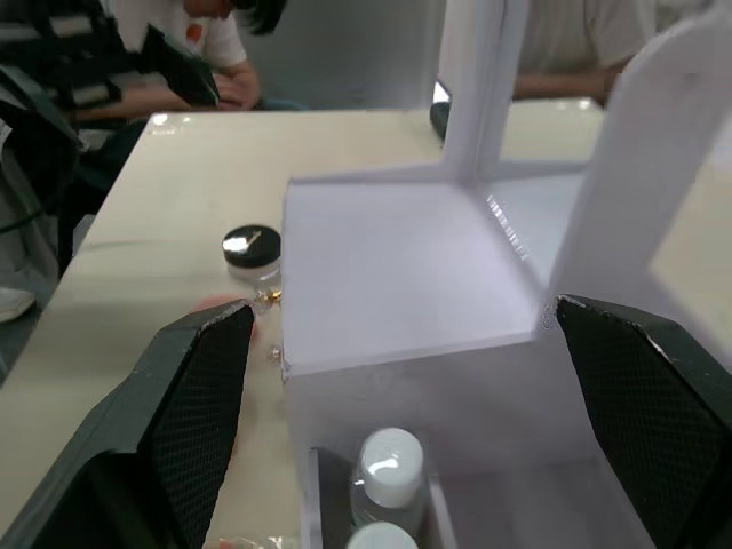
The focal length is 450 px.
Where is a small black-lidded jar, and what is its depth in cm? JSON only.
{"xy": [253, 246], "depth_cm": 39.5}
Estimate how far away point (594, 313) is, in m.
0.088
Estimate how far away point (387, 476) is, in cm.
15.6
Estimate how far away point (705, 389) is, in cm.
6.2
